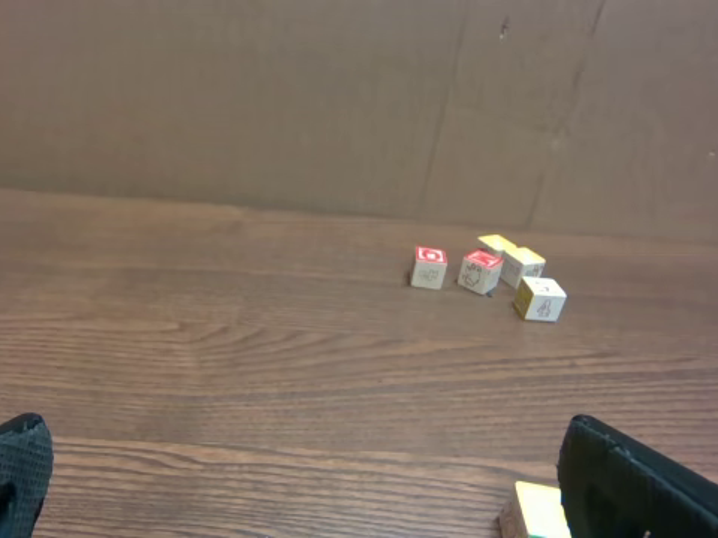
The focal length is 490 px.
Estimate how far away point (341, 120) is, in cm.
57.3
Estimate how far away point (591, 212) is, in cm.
62.4
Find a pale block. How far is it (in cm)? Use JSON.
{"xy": [480, 269], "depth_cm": 47.0}
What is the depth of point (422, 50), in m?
0.53
